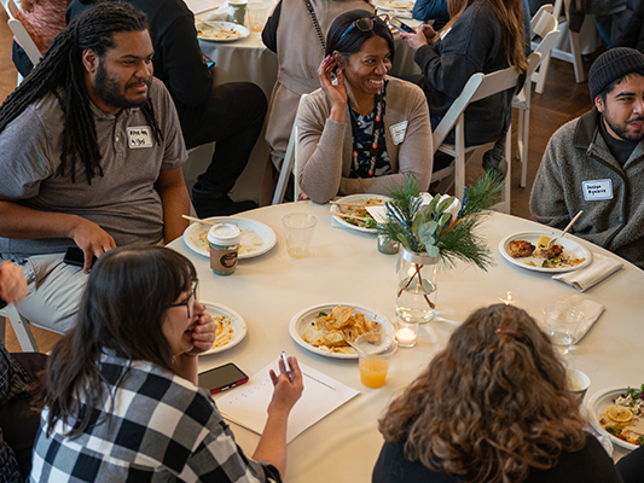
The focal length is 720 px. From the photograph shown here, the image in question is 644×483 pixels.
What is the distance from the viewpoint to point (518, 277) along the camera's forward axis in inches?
87.8

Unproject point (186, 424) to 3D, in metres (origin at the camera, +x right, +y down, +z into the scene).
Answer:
(-0.24, 0.32, 1.28)

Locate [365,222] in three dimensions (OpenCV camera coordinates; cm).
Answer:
(15, -6, 248)

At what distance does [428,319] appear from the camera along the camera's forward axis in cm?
199

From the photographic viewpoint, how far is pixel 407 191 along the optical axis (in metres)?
1.89

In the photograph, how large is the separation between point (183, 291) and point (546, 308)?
110cm

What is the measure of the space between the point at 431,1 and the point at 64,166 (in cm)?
288

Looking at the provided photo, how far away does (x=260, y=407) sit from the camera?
164 cm

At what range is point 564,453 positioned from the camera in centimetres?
118

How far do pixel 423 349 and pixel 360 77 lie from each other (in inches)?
53.7

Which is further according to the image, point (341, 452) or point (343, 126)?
point (343, 126)

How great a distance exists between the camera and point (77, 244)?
94.2 inches

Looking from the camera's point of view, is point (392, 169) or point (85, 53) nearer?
point (85, 53)

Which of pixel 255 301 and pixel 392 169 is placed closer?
pixel 255 301

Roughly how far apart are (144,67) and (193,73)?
107cm

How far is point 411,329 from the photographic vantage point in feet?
6.29

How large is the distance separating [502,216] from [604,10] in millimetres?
4095

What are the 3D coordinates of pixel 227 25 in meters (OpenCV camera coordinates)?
(-0.55, -1.27, 4.28)

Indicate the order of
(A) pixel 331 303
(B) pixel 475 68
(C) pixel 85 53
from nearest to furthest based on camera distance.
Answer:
(A) pixel 331 303 < (C) pixel 85 53 < (B) pixel 475 68

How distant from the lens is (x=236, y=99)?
3.91m

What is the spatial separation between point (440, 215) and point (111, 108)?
4.21 feet

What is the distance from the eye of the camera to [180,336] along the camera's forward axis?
141cm

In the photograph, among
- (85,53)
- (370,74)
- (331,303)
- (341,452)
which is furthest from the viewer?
(370,74)
